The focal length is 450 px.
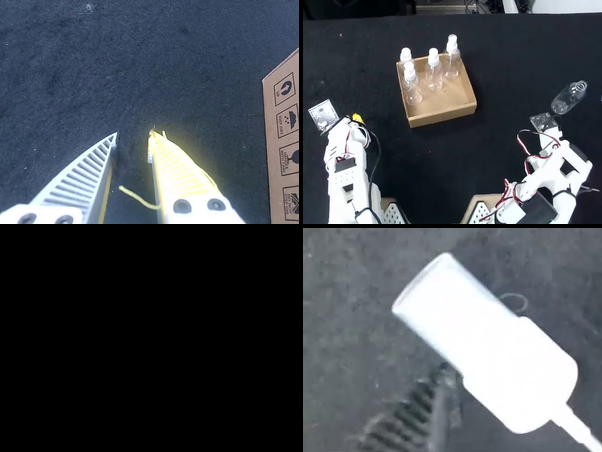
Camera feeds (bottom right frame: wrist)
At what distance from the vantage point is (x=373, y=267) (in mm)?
114

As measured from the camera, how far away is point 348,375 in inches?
5.04

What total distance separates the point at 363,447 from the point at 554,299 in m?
0.057

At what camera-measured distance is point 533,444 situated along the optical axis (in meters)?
0.135

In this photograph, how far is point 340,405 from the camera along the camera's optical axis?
132 mm

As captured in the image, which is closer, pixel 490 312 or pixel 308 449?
pixel 490 312

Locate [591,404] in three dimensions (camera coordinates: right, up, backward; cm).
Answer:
(4.0, -1.9, -12.7)

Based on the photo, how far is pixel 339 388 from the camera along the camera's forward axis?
0.427 ft

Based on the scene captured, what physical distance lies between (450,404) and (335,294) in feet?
0.130

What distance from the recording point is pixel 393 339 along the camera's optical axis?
0.122 meters

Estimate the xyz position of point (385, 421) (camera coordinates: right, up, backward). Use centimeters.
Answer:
(-1.5, -1.8, -10.5)

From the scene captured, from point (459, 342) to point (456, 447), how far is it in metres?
0.037

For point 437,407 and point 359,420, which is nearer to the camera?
point 437,407

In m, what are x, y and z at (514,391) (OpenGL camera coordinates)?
(0.015, -0.013, -0.113)

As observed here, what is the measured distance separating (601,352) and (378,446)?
0.203ft

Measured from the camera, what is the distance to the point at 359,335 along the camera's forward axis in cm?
12.2

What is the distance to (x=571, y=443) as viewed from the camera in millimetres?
133

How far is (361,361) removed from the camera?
0.126 meters

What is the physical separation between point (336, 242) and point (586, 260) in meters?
0.060

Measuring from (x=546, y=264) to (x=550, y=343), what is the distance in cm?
2.1
